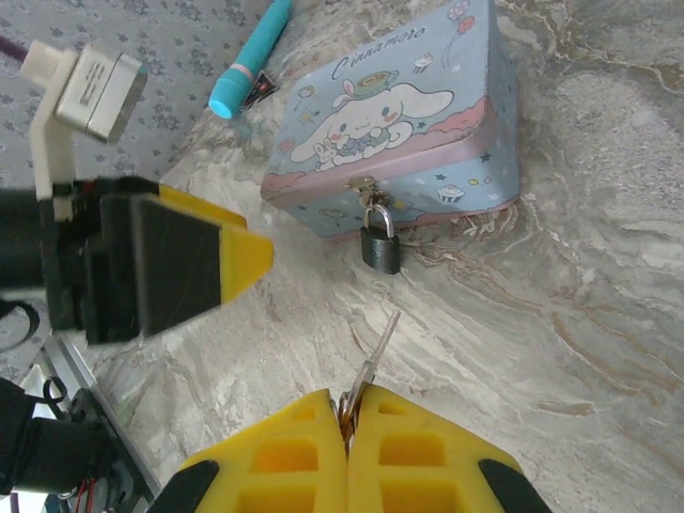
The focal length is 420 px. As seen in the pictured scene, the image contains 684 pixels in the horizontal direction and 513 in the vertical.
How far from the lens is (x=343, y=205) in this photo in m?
0.302

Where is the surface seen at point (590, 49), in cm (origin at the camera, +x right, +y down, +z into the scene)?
(17.4, -14.6, 29.1)

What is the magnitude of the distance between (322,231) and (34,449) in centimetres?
31.6

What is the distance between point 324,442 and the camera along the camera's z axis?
69 mm

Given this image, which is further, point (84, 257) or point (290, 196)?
point (290, 196)

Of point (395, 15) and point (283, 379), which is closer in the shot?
point (283, 379)

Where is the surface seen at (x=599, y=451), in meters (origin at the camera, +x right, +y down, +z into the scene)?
(0.117, 0.089, 0.189)

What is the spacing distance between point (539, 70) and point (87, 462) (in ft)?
1.708

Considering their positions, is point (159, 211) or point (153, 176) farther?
point (153, 176)

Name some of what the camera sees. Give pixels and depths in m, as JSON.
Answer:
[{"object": "light-blue tin", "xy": [401, 118], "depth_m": 0.259}]

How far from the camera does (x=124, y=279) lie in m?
0.170

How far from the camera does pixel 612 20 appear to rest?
290 millimetres

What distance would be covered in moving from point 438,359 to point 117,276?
181mm

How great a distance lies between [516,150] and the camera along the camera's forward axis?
278 millimetres

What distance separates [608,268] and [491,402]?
9.5 centimetres

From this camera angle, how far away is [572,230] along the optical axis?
241 mm

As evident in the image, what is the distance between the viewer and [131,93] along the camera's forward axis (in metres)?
0.196

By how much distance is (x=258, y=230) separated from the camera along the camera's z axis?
0.434m
